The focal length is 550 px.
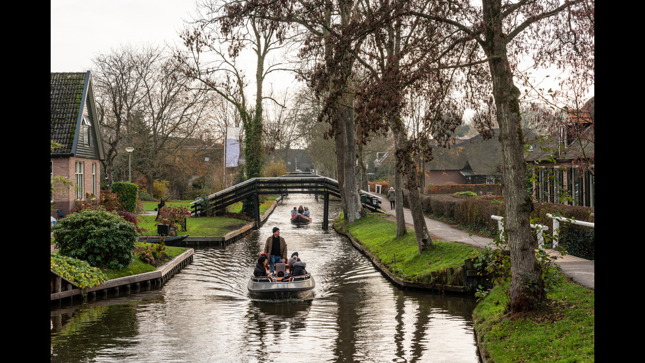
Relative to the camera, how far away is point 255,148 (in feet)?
131

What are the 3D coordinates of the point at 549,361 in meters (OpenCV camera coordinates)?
(3.27, 2.59, 7.86)

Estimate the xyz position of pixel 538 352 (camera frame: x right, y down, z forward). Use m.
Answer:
(3.29, 2.59, 8.31)

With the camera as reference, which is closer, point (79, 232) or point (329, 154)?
point (79, 232)

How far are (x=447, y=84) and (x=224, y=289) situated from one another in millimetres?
9965

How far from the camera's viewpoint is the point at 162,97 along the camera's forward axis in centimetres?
5144

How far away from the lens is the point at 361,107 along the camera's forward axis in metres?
9.37

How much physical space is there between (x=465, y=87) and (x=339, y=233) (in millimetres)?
21912

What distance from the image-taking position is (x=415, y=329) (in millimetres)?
12484

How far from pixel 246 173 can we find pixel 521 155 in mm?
32326

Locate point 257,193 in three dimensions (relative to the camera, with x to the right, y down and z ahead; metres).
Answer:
(-4.37, 0.80, 36.81)

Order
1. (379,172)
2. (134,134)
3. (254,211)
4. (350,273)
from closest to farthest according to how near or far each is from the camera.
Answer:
(350,273)
(254,211)
(134,134)
(379,172)

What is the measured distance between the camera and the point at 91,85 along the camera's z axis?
109 ft

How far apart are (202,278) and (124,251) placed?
3.00 m

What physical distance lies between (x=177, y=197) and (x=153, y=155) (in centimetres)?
779

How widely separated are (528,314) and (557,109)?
394 centimetres

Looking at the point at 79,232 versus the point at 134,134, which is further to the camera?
the point at 134,134

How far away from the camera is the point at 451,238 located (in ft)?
73.0

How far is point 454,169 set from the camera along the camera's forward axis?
62.2m

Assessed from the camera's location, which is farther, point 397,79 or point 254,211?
point 254,211

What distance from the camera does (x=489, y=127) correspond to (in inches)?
473

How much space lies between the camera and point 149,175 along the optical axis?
51062 mm

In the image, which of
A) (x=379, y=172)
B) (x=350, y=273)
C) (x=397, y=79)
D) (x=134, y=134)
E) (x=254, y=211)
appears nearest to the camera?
(x=397, y=79)
